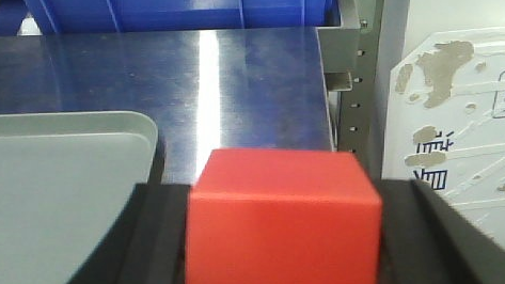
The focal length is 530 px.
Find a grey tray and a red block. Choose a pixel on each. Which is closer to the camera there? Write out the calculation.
Grey tray: at (34, 187), depth ≈ 39.5 cm
Red block: at (281, 259), depth ≈ 8.9 cm
Depths: 8.9 < 39.5
Closer to the camera: red block
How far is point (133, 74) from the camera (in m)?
0.506
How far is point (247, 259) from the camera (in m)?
0.088
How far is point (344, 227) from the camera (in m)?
0.088
